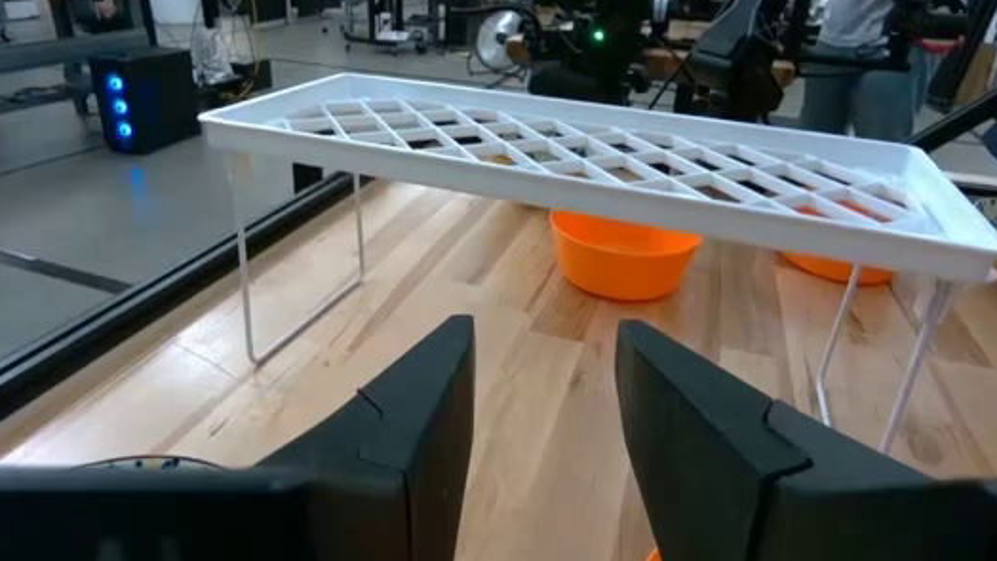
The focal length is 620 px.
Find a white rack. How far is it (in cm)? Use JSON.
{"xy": [845, 198], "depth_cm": 27.9}
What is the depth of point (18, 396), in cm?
34.0
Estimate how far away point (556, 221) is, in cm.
50.5
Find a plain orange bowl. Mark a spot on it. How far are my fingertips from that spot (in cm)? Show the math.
Where the fingertips would meet: at (559, 351), depth ≈ 11.0 cm
Plain orange bowl: at (625, 259), depth ≈ 44.2 cm
Forward = object depth - fingertip depth = 44.2 - 11.0 = 33.2 cm
Right of the fingertips ≈ 7.8 cm
Down from the fingertips ≈ -0.8 cm
Total distance = √(forward² + right² + down²) = √(33.2² + 7.8² + (-0.8)²) = 34.1 cm
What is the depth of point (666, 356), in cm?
9.0
